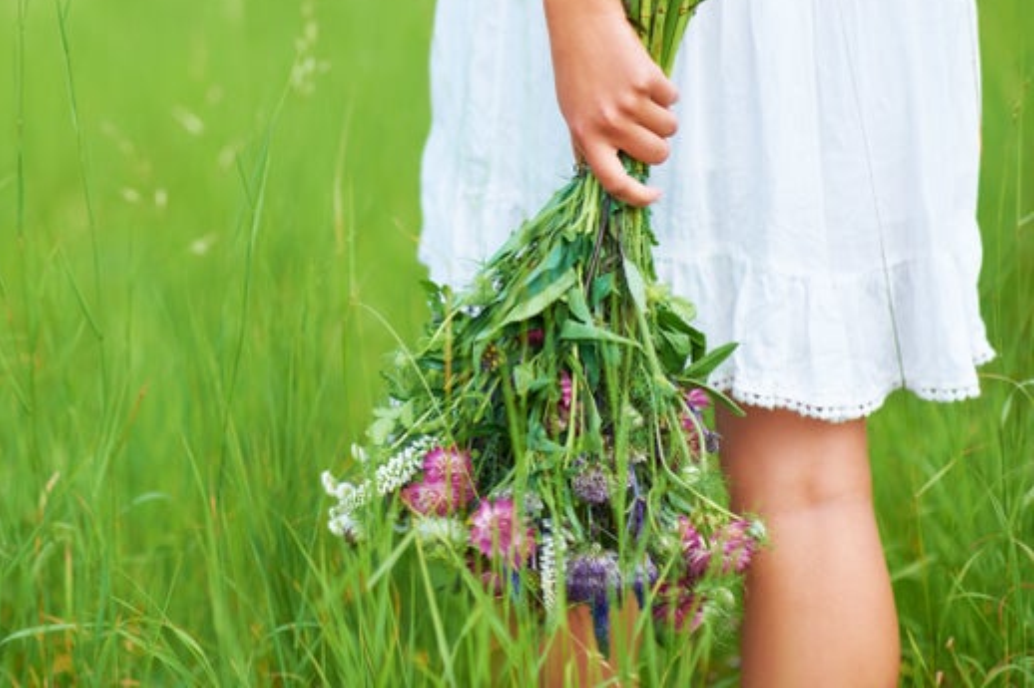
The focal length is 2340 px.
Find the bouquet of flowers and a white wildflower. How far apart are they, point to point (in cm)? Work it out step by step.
Bouquet of flowers: at (563, 403), depth ≈ 151.9 cm
White wildflower: at (551, 565), depth ≈ 150.8 cm
Offset across the image ≈ 10.4 cm
Depth offset = 151.9 − 150.8 = 1.1 cm
Straight-line distance = √(offset across the image² + depth offset²) = √(10.4² + 1.1²) = 10.5 cm
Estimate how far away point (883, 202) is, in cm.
162.0
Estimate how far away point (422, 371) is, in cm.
157.9
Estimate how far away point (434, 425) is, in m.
1.543
